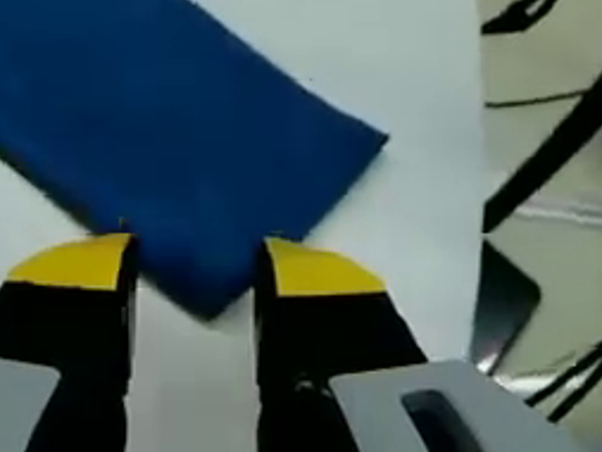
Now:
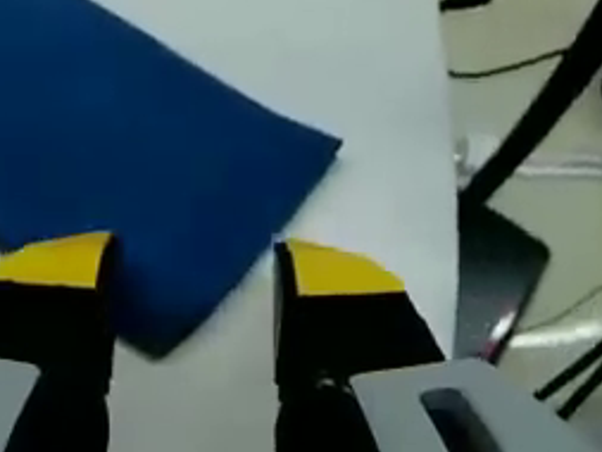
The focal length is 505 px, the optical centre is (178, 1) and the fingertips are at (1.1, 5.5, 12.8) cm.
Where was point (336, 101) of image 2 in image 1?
[383, 101]
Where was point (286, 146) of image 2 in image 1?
[334, 136]
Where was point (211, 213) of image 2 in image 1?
[262, 191]
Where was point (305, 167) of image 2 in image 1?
[350, 159]
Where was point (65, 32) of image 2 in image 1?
[125, 6]
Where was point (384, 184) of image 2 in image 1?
[421, 185]
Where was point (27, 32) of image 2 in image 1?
out of view
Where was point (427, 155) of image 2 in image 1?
[461, 163]
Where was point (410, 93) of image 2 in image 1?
[450, 104]
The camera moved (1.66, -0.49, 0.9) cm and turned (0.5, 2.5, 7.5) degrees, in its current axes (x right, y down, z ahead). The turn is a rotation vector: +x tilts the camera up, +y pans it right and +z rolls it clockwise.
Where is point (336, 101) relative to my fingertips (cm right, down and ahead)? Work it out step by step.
Same point in image 1: (383, 101)
Lens distortion: too large to triangulate
Estimated depth ≈ 16.0 cm
Right of the camera ≈ 5.3 cm
Down from the camera ≈ 3.3 cm
Offset = (right, down, depth) - fingertips = (5.3, 3.3, 16.0) - (1.1, 5.5, 12.8) = (4.2, -2.2, 3.2) cm
Between the fingers? no
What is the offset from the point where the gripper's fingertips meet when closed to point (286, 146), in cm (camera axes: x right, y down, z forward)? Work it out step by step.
Same point in image 1: (334, 136)
Lens distortion: too large to triangulate
Estimated depth ≈ 14.5 cm
Right of the camera ≈ 3.3 cm
Down from the camera ≈ 4.4 cm
Offset = (right, down, depth) - fingertips = (3.3, 4.4, 14.5) - (1.1, 5.5, 12.8) = (2.2, -1.1, 1.7) cm
Between the fingers? no
